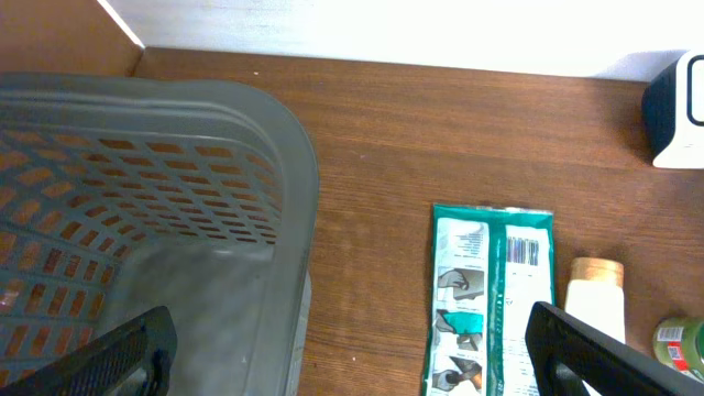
Gripper needs to go left or right to reach the grey basket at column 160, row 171?
Answer:
left
left or right to line up w/ the barcode at column 521, row 248?
Answer:
right
Which way is the packet, left or right of the gripper jaws?
Answer:
right
What forward distance along the approach axis separates the fingertips from the grey basket?
Answer:
18.3 centimetres
